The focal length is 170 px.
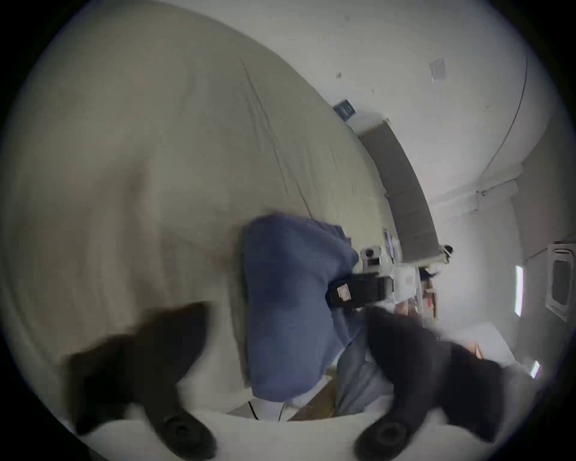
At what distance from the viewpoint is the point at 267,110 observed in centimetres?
25.5

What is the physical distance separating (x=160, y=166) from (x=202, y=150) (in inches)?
1.93

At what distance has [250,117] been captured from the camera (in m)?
0.21

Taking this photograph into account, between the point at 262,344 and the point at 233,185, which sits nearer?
the point at 262,344

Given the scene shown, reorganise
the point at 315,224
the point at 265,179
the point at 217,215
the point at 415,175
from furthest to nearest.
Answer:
the point at 415,175, the point at 315,224, the point at 265,179, the point at 217,215

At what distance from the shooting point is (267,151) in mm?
220

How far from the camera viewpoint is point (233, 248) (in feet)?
0.47

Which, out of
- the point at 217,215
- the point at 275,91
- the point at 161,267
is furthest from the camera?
the point at 275,91

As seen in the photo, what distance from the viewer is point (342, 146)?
60.9 cm

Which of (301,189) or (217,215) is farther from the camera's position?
(301,189)

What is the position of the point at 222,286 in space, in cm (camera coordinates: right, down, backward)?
(-5.2, 4.4, -12.5)

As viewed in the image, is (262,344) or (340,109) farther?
(340,109)

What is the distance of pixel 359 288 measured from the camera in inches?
7.95

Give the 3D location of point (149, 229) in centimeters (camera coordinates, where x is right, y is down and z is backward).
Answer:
(-9.6, -0.1, -9.3)

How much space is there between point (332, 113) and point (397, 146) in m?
0.63

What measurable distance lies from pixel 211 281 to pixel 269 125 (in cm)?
24.8

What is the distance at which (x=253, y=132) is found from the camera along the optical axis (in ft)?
0.68

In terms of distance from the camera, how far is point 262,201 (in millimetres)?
188

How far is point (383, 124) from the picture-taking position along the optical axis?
1097 millimetres

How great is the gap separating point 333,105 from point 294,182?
1183 mm

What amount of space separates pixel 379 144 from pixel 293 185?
1.29 meters

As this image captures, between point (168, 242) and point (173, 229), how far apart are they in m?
0.01

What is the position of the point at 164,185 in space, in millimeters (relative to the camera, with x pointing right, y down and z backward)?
(-98, -36, -108)
